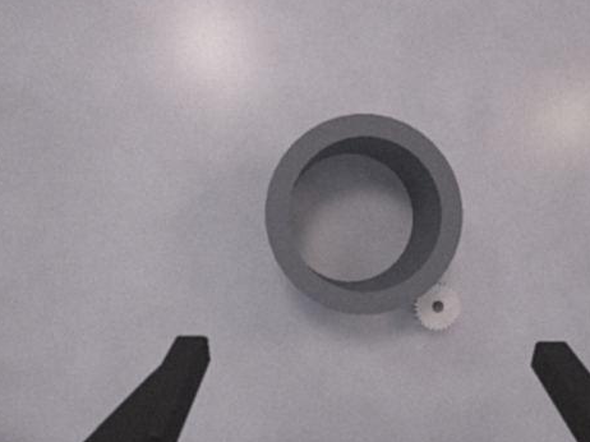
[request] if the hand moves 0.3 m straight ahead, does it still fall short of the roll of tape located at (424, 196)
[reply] No.
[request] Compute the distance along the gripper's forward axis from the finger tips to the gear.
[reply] About 0.129 m.
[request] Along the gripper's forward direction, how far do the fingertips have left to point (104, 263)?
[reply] About 0.127 m.
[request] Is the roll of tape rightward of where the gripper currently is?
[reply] Yes.
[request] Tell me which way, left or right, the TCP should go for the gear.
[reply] Right.
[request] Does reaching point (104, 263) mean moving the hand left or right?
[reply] Left.
